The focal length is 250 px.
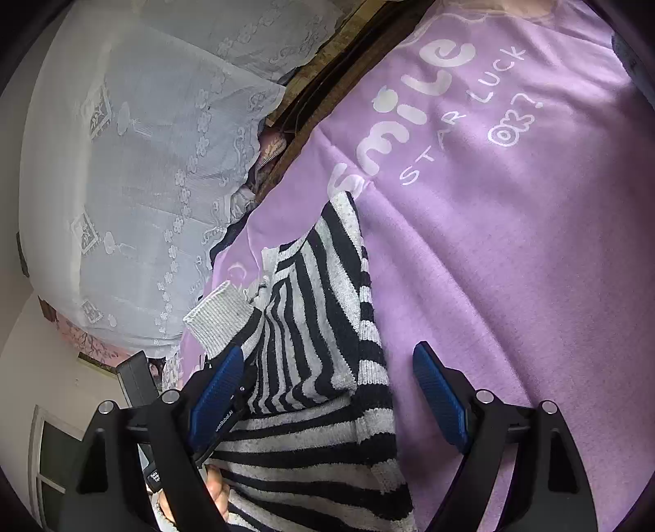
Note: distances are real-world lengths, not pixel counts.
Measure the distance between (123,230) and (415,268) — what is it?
2.977 ft

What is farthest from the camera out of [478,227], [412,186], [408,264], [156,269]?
[156,269]

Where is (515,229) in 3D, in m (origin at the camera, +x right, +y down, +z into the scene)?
(0.096, -0.025, 0.101)

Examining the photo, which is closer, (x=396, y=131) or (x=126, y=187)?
(x=396, y=131)

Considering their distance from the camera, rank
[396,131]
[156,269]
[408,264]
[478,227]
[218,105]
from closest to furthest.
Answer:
[478,227] < [408,264] < [396,131] < [218,105] < [156,269]

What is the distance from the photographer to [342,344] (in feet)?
0.495

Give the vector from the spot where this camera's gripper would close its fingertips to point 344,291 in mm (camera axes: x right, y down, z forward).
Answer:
(10, -28, 39)

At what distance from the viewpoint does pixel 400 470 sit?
97mm

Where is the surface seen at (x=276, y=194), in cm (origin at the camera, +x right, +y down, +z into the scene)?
(-8.8, -14.2, 40.7)

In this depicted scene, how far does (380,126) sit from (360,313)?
0.202m

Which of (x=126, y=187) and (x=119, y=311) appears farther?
(x=119, y=311)

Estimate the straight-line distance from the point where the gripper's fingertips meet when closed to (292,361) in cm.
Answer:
8.9

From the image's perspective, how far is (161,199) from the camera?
1.995ft

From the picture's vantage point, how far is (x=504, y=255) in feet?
0.335

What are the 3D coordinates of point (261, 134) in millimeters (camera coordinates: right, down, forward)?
(-165, -356, 536)

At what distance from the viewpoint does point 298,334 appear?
20.9 cm

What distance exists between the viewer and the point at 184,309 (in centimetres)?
90.5

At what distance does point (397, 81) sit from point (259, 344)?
0.346m

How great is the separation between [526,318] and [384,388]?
8.1 centimetres

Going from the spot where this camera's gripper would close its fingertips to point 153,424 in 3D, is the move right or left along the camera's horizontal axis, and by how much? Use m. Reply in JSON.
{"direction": "left", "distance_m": 0.055}

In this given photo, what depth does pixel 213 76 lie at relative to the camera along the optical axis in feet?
1.231

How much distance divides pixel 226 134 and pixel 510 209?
599mm

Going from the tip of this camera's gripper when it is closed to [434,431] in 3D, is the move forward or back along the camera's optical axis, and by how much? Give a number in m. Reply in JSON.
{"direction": "back", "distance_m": 0.032}

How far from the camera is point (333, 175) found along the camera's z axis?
0.280m

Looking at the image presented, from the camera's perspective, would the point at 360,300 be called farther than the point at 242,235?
No

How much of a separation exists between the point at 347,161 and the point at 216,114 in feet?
1.365

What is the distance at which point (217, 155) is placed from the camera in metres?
0.533
